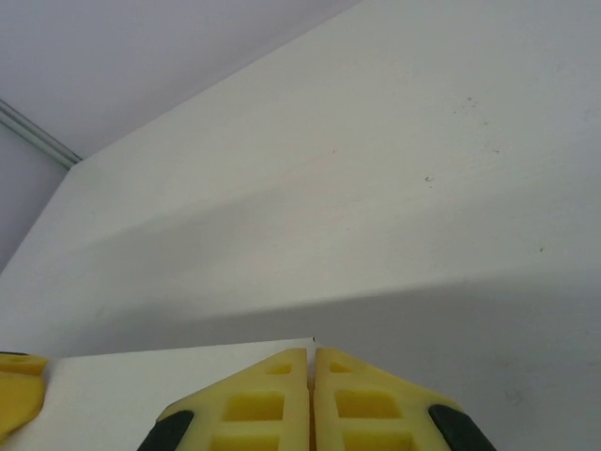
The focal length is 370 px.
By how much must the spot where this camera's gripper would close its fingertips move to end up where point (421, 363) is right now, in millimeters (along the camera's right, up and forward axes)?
(57, -32, 85)

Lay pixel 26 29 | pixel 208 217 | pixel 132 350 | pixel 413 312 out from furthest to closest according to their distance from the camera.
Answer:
pixel 26 29
pixel 208 217
pixel 132 350
pixel 413 312

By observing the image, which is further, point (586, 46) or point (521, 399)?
point (586, 46)

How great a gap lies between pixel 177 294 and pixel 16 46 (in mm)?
578

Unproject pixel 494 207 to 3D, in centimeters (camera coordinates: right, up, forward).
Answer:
(10.7, 1.0, 20.4)

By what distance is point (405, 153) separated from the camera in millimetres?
265

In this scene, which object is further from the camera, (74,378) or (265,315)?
(265,315)

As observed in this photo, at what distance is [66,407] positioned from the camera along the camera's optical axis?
15.1 centimetres

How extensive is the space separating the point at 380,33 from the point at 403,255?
0.276 metres

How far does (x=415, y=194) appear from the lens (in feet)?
0.785

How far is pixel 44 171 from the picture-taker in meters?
0.731

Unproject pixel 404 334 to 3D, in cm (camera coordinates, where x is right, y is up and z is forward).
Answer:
(5.3, -5.7, 19.1)

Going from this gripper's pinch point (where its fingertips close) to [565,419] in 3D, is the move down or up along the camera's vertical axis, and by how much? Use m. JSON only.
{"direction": "down", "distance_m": 0.039}

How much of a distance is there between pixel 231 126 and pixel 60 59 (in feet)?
1.268

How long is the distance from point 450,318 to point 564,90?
160mm

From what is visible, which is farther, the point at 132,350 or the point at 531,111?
the point at 132,350

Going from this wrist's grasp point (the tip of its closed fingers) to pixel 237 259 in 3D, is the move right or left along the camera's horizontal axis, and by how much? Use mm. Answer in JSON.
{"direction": "left", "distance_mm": 54}

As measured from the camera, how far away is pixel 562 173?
0.194m

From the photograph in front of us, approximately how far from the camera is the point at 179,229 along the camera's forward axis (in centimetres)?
37.6

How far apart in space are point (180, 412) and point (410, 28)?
39.1 cm

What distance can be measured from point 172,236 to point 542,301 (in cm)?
32.2

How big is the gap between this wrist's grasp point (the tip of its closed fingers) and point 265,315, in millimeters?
160

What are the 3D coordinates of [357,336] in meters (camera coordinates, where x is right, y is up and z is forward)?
(0.031, -0.062, 0.204)

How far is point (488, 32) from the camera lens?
0.291 metres

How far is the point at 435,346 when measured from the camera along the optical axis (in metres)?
0.179

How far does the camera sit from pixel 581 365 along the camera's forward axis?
0.477 feet

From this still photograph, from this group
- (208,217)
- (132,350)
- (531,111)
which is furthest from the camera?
(208,217)
